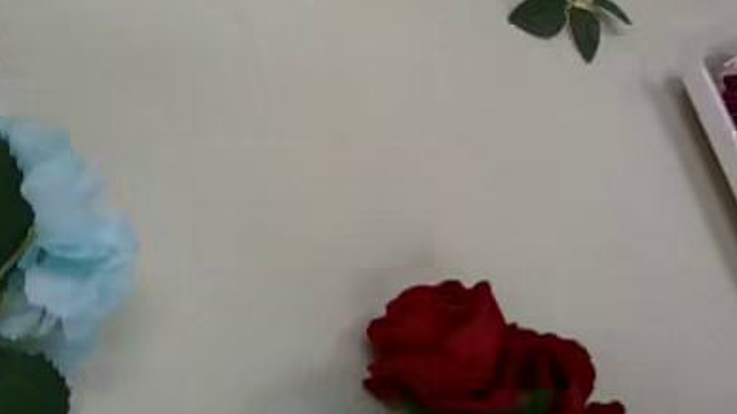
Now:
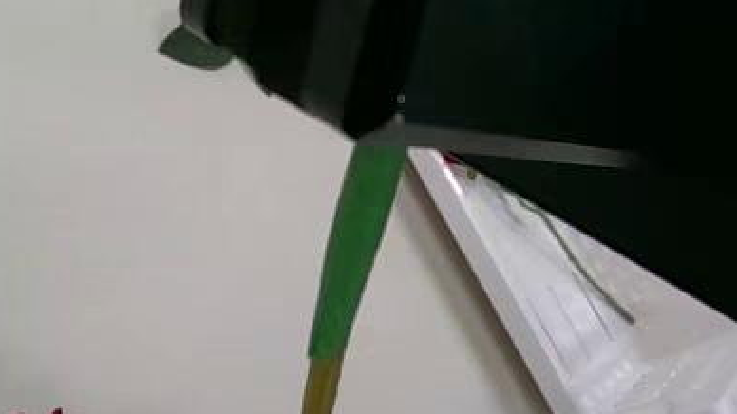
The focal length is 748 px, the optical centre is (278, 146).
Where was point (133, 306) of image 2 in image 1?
[493, 221]
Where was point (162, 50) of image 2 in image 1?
[510, 18]
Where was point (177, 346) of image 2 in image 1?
[522, 256]
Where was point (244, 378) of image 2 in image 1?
[566, 289]
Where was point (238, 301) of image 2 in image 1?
[563, 229]
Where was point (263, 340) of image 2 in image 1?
[580, 263]
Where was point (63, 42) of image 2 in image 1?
[443, 10]
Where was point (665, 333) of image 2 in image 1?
out of view
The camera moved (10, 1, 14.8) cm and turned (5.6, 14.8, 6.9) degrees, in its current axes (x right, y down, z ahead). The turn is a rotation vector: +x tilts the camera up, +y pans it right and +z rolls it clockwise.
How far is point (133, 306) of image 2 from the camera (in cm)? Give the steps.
Match in image 1: (493, 221)
Lens distortion: small
Without the rotation = (493, 221) rotated by (-5.6, -14.8, -6.9) degrees = (307, 277)
Shift in x = 307 - 133 = 174 px
Pixels from centre = 307 - 278 = 29 px
Depth = (focal length * move right - pixels from centre * move ahead) / shift = (748 * 10 - 29 * 14.8) / 174 = (7480 - 429.2) / 174 = 7050.8 / 174 = 40.5 cm
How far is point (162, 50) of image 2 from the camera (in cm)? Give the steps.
Match in image 1: (510, 18)
Lens distortion: small
Without the rotation = (510, 18) rotated by (-5.6, -14.8, -6.9) degrees = (297, 82)
Shift in x = 297 - 162 = 135 px
Pixels from centre = 297 - 278 = 19 px
Depth = (focal length * move right - pixels from centre * move ahead) / shift = (748 * 10 - 19 * 14.8) / 135 = (7480 - 281.2) / 135 = 7198.8 / 135 = 53.3 cm
